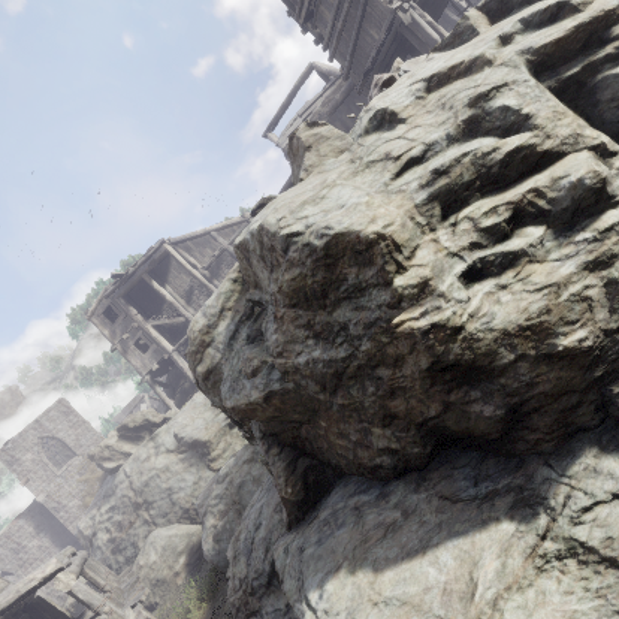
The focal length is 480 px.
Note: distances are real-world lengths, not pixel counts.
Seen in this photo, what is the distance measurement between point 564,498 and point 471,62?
471cm

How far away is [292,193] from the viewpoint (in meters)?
5.81

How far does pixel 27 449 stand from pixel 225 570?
1094 inches

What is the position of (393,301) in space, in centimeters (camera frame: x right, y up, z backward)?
(81, 9, -460)

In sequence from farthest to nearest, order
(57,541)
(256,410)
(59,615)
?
(57,541) → (59,615) → (256,410)

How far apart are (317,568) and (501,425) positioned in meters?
2.65

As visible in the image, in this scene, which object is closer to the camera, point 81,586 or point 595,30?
point 595,30

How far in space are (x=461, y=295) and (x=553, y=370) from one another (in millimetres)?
1070

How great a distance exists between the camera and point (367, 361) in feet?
16.3

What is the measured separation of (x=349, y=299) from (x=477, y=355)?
1.37 meters

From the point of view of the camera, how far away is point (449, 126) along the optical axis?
17.1 ft

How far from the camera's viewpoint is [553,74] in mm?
5240

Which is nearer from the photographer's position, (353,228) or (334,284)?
(353,228)

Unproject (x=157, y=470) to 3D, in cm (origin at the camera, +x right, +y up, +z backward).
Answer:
(-767, -809, -2424)

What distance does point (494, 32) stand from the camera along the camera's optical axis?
575 cm

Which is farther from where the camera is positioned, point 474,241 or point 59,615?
point 59,615

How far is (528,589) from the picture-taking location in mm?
4307

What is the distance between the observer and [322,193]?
5.36m

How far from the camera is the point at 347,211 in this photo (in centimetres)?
482

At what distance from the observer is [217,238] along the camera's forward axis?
1273 inches

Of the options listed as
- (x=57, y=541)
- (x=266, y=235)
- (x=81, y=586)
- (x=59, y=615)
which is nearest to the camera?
(x=266, y=235)

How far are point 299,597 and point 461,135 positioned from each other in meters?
5.43

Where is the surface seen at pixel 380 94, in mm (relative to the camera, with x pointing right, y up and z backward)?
(963, 2916, -6445)
